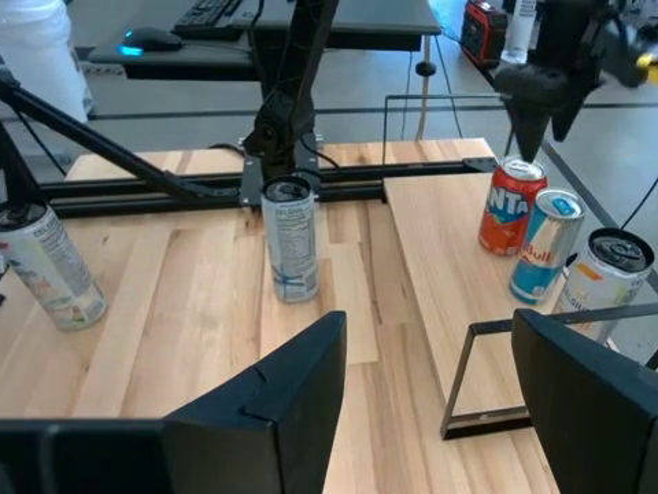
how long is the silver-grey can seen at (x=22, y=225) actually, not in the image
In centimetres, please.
16.0 cm.
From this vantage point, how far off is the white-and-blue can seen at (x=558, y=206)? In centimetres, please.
45.4 cm.
